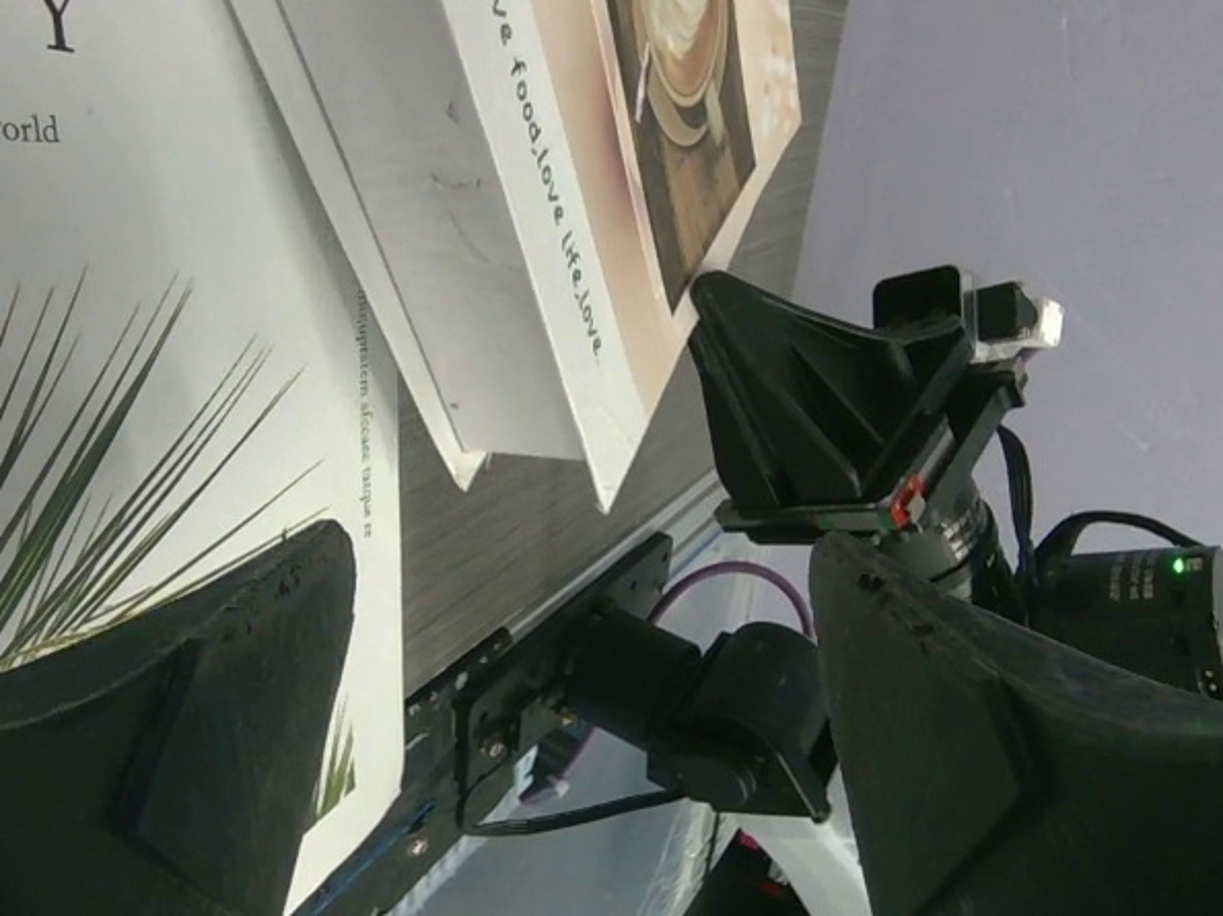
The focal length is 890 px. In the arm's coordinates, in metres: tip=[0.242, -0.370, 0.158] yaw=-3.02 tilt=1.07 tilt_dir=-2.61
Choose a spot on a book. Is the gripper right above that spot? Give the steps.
Book: pixel (540, 101)
Where the gripper would land: (262, 420)
Error right in the picture: about 0.051 m
Error up in the picture: about 0.058 m
Picture right, in the arm's axes = (cos(yaw), sin(yaw)) = (cos(-3.02), sin(-3.02)) = (-0.993, -0.121)
Picture up, in the arm's axes = (-sin(yaw), cos(yaw)) = (0.121, -0.993)
Move = error right * picture right + error up * picture up = 0.051 * (-0.993, -0.121) + 0.058 * (0.121, -0.993) = (-0.044, -0.064) m
Target = tip + move = (0.242, -0.370) + (-0.044, -0.064) = (0.198, -0.434) m
Length of the move = sqrt((-0.044)^2 + (-0.064)^2) = 0.078 m
Lined up (within 0.02 m)? 0.078 >= 0.02, so no
